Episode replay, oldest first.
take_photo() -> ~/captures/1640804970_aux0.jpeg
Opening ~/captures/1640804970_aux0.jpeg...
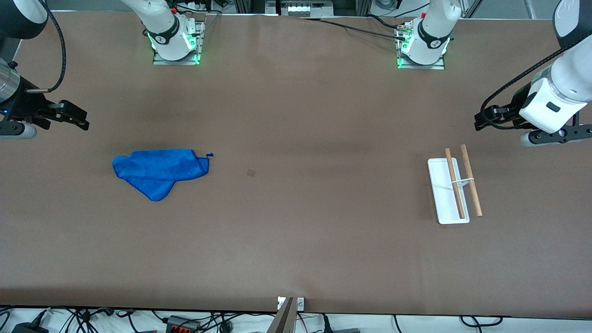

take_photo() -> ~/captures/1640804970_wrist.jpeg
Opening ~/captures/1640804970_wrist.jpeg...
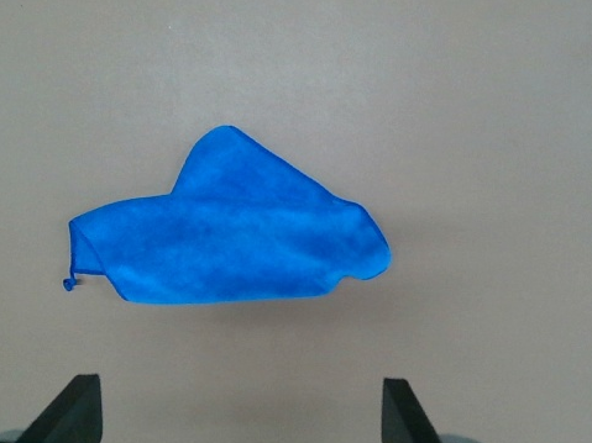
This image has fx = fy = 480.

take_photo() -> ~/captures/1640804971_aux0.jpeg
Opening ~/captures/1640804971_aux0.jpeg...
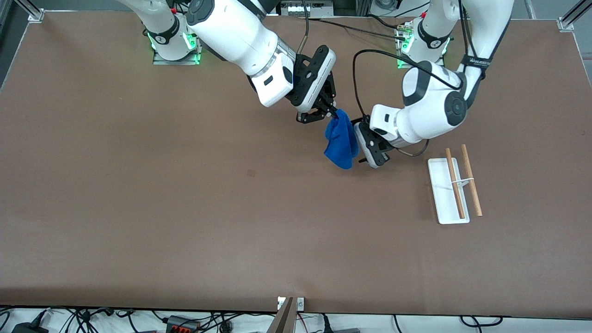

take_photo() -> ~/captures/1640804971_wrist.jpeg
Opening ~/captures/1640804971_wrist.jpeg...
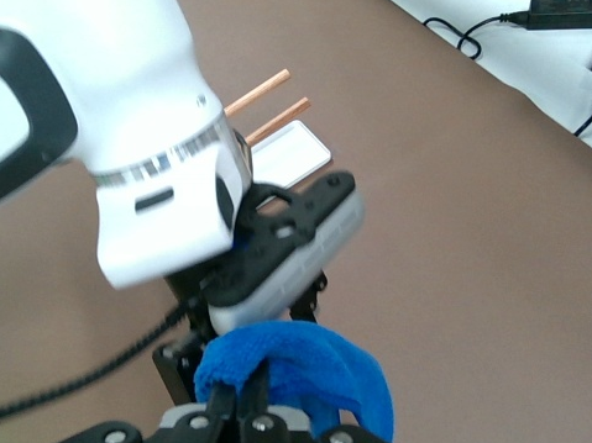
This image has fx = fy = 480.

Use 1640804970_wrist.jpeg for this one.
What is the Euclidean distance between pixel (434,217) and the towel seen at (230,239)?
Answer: ~231 mm
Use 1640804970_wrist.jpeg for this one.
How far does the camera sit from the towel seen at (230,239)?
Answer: ~533 mm
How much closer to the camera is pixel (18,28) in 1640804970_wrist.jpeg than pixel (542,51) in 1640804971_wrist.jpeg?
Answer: 260 mm
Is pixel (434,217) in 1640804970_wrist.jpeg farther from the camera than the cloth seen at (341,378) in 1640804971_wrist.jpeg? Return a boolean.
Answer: true
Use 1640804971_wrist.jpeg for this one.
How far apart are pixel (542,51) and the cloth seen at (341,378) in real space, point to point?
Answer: ~765 mm
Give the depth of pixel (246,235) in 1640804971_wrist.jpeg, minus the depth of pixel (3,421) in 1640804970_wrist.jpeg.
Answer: -340 mm
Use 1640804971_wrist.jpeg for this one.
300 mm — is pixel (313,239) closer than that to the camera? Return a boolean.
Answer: true
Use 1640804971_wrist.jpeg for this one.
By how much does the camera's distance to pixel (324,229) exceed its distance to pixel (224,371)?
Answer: ~81 mm
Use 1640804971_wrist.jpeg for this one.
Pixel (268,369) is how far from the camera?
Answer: ~155 mm
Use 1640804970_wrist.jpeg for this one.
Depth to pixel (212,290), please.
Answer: ~537 mm
